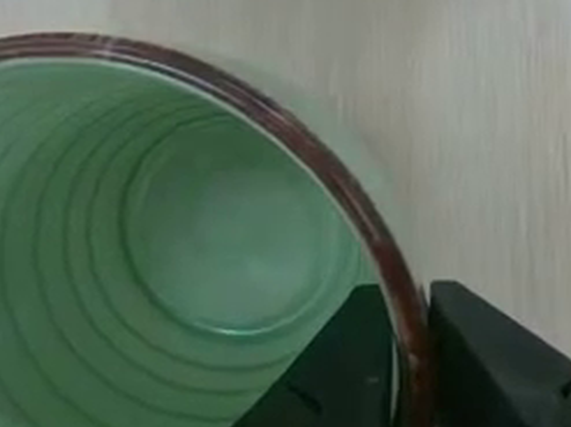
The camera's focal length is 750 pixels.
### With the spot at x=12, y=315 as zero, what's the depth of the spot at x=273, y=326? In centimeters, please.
3.5cm

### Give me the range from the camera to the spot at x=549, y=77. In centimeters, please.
18.0cm

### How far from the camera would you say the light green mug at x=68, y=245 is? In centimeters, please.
16.4cm

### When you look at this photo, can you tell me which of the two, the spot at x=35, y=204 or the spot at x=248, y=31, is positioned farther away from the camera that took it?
The spot at x=248, y=31

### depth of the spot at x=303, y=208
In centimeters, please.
17.9cm

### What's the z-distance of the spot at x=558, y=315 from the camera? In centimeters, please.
19.4cm

